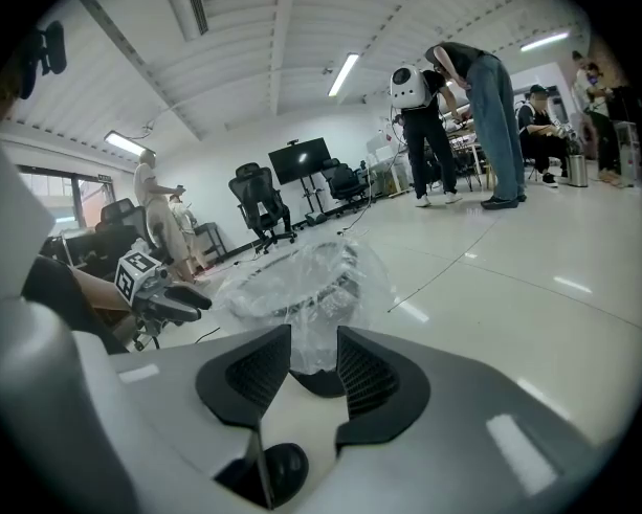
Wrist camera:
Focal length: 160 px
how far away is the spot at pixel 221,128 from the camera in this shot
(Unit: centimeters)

258 cm.

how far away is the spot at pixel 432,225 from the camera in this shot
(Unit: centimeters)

93 cm.

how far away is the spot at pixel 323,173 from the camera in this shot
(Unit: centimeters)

288 cm.

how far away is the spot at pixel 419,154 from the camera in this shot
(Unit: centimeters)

123 cm.

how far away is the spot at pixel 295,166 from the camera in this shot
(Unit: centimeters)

288 cm.

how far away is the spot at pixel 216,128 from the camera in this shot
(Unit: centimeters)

254 cm.

